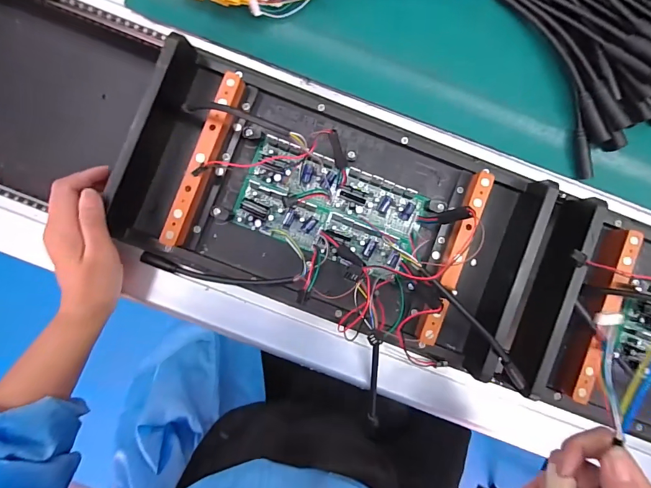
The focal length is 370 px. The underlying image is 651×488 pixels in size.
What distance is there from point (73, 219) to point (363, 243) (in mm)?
244

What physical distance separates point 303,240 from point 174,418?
10.24 inches

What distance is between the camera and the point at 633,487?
21.0 centimetres

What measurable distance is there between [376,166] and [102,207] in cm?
24.2

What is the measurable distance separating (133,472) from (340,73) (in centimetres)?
46.5

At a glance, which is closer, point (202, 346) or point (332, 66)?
point (332, 66)

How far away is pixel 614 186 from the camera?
0.34 metres

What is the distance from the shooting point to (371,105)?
14.03 inches

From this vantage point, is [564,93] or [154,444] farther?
[154,444]

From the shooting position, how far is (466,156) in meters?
0.35

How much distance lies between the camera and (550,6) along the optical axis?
1.044 ft

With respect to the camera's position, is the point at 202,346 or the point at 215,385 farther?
the point at 202,346

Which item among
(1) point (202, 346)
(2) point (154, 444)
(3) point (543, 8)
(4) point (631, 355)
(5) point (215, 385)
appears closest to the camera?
(3) point (543, 8)

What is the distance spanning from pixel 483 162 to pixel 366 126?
0.12 metres

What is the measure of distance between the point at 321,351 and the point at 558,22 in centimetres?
38.5

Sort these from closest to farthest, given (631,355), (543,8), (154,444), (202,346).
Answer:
1. (543,8)
2. (631,355)
3. (154,444)
4. (202,346)

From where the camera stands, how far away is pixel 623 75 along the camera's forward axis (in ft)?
1.01

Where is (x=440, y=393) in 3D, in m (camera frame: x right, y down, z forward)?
(0.128, 0.163, 0.417)

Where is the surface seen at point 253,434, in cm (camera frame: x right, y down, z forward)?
(-8.1, 21.8, 45.1)

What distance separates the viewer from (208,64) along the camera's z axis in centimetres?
35.8

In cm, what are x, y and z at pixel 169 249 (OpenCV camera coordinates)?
(-14.8, 0.4, 36.6)

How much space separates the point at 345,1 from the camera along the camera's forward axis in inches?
13.32

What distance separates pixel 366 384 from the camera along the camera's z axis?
36.4 cm
